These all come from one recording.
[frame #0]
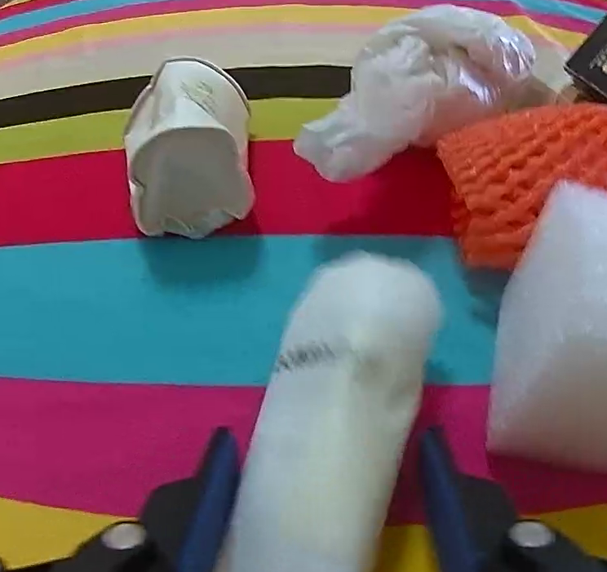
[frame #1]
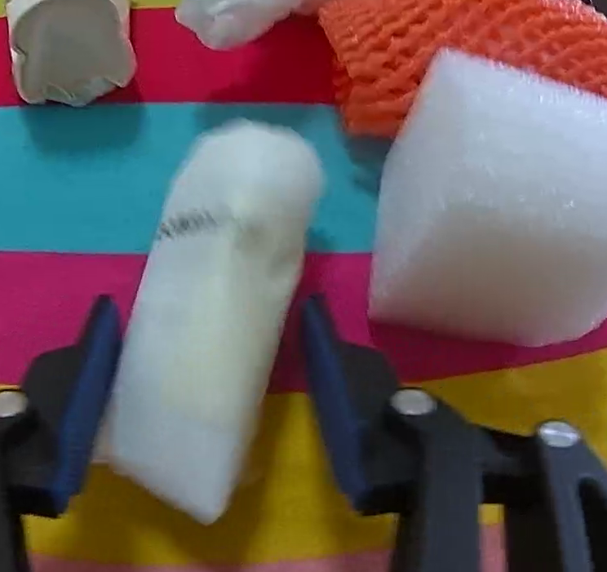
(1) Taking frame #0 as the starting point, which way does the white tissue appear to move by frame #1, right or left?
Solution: left
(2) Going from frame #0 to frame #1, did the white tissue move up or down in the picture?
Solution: up
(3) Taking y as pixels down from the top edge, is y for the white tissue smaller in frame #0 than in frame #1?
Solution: no
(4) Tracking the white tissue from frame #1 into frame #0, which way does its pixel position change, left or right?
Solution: right
